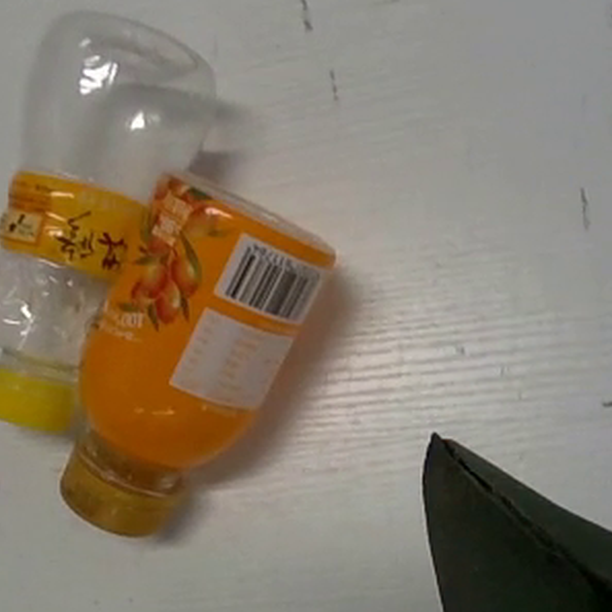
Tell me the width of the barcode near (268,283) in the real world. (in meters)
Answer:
0.018 meters.
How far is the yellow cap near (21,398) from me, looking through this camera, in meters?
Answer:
0.287 meters.
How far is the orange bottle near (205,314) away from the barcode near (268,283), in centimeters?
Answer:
2.1 centimeters.
